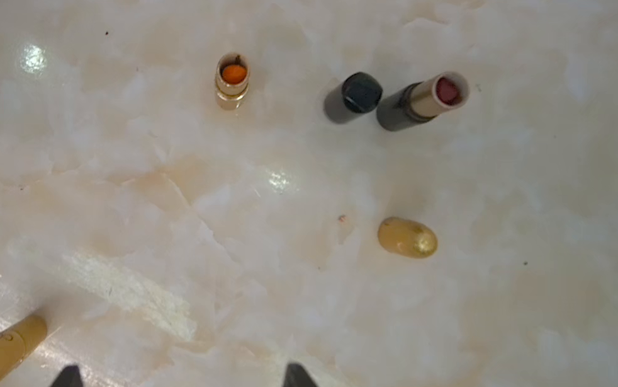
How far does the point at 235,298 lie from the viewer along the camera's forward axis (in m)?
0.257

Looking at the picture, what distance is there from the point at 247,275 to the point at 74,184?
0.391 feet

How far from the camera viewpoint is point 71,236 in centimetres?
23.5

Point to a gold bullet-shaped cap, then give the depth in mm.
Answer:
(408, 236), 248 mm

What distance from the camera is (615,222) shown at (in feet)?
1.000

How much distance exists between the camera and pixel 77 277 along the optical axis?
0.236 m

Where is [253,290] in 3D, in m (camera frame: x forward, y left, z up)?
(0.260, 0.035, -0.053)

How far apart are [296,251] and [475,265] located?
0.334 ft

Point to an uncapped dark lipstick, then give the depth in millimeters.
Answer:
(420, 100), 229 millimeters

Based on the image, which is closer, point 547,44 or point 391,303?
point 391,303

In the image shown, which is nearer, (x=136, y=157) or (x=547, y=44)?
(x=136, y=157)

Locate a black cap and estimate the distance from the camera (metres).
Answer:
(352, 96), 0.230 metres

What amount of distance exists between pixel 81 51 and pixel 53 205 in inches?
3.66

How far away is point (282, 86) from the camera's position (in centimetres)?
26.4

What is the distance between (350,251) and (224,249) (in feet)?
0.245

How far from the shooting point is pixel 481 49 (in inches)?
11.42

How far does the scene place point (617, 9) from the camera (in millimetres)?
307

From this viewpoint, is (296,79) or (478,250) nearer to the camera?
(296,79)

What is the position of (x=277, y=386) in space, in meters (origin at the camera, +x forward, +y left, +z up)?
(0.263, 0.022, -0.105)

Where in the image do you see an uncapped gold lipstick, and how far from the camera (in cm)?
(232, 80), 20.3 cm

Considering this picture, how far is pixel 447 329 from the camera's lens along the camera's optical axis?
11.18 inches
